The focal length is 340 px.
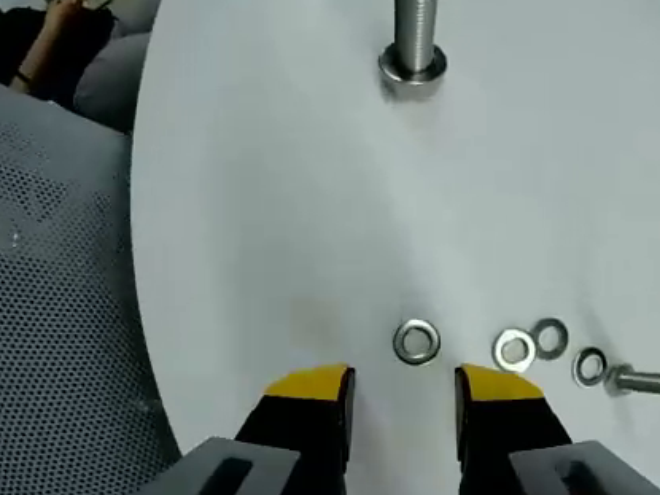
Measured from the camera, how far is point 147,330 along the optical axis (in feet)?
0.509

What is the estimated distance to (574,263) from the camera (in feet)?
0.404

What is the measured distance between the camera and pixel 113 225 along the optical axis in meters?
0.178

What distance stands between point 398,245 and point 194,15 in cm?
26.9

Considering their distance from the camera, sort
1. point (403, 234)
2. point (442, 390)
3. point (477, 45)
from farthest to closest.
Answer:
point (477, 45) → point (403, 234) → point (442, 390)

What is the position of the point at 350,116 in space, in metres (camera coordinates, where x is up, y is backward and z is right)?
(0.067, -0.165, 0.009)

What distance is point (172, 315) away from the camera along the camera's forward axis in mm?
154

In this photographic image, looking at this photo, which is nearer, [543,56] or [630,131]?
[630,131]

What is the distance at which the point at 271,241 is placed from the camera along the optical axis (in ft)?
0.506

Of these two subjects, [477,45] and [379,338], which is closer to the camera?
[379,338]

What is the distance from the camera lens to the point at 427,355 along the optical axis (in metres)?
0.127

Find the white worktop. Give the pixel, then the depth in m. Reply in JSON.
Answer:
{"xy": [621, 158], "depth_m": 0.129}

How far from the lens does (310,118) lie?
0.169 m

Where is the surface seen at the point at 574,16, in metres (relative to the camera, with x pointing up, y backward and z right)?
(0.177, -0.160, 0.180)

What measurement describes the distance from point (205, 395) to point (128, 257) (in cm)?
9.6

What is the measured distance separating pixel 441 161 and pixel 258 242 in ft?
0.309

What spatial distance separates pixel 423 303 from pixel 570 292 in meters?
0.068

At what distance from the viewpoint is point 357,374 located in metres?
0.131
